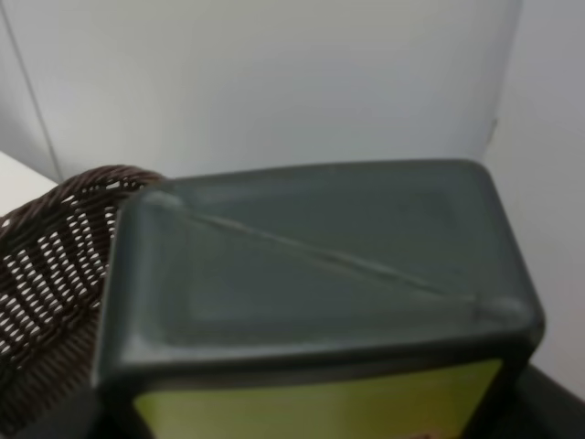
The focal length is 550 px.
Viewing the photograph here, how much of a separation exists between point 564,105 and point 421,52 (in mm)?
85

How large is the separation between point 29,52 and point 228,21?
0.254 m

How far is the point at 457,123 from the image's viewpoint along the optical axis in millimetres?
343

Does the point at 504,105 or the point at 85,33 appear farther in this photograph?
the point at 85,33

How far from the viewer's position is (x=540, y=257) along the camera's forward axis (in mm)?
356

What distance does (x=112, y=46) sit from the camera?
0.466 m

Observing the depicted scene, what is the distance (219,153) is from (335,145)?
4.73 inches

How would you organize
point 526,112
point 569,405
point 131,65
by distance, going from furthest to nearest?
point 131,65 → point 526,112 → point 569,405

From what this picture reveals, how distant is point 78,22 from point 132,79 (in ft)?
0.206

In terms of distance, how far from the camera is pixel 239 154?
46.6 cm

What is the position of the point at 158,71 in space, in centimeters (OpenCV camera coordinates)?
(-11.0, -12.5, 45.6)

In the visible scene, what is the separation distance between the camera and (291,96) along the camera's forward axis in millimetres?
399

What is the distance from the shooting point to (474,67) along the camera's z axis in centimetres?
31.6

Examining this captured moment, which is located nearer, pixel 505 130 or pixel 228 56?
pixel 505 130

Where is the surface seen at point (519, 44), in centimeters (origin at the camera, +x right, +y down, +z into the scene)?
(11.7, -9.2, 28.6)

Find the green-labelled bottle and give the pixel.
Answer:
(311, 266)

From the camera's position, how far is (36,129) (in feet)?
1.982

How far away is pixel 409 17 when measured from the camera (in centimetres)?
31.8
